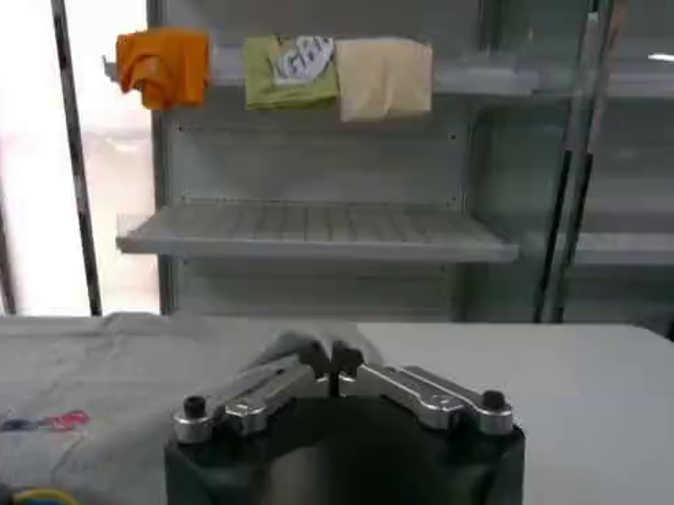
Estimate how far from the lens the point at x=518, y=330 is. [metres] 0.50 m.
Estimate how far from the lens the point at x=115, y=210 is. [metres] 1.56 m.
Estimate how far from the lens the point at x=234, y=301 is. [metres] 1.42 m.
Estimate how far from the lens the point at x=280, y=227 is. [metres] 1.13 m.
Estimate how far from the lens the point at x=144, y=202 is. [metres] 1.54 m.
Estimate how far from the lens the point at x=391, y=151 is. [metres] 1.34 m.
